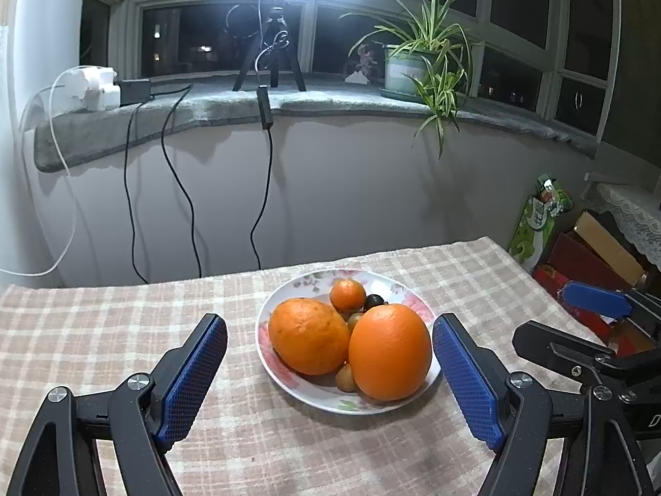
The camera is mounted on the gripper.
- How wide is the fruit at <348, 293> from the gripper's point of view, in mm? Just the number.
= 37
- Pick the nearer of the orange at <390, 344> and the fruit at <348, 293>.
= orange
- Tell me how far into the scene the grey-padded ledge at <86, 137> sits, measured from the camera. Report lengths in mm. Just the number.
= 367
